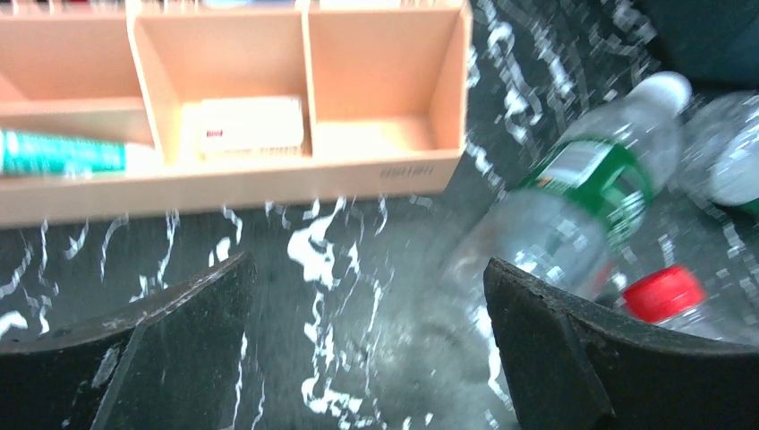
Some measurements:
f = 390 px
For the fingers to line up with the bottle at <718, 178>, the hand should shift 216 mm to the right.
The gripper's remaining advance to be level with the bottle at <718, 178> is 92 mm.
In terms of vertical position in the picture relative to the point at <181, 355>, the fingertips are further up.
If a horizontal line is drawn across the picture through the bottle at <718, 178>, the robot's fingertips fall below it.
